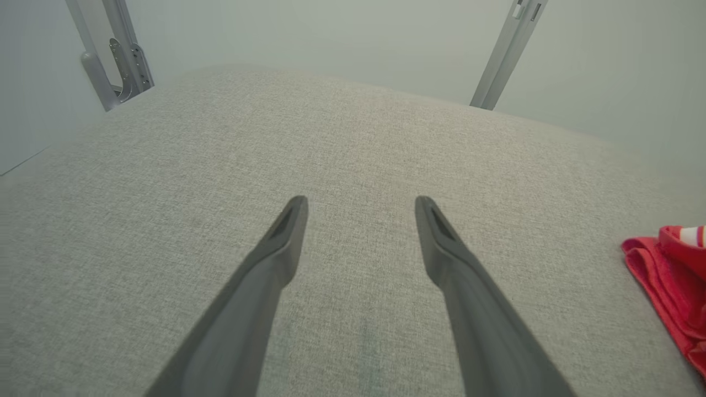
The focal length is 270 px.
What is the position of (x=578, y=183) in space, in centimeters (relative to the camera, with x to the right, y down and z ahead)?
(23.9, -0.9, 27.9)

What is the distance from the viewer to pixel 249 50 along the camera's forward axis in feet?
2.356

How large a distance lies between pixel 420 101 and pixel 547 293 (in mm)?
282

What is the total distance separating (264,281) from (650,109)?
3.223 ft

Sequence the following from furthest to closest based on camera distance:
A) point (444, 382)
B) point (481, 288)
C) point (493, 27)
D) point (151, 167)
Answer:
1. point (493, 27)
2. point (151, 167)
3. point (444, 382)
4. point (481, 288)

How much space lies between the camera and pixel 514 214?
9.16 inches

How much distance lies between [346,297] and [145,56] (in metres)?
0.943

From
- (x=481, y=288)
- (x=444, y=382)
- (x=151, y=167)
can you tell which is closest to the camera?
(x=481, y=288)

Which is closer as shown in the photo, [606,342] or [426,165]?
[606,342]

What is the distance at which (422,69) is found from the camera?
0.704m

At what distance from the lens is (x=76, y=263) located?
6.29 inches

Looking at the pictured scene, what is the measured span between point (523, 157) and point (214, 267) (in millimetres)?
322

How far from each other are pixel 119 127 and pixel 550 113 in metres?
0.887

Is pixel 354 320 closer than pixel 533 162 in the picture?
Yes

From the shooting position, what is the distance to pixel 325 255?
18.4 centimetres

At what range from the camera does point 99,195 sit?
7.73 inches

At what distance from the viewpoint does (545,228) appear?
0.738 feet

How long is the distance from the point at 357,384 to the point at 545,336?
121 mm

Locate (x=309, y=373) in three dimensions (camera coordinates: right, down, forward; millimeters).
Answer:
(-23, 95, 139)

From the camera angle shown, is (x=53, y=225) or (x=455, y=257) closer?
(x=455, y=257)

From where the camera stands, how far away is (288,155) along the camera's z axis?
9.87 inches

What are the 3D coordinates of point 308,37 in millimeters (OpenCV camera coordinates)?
(-113, -394, 680)

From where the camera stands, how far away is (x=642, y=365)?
0.155m
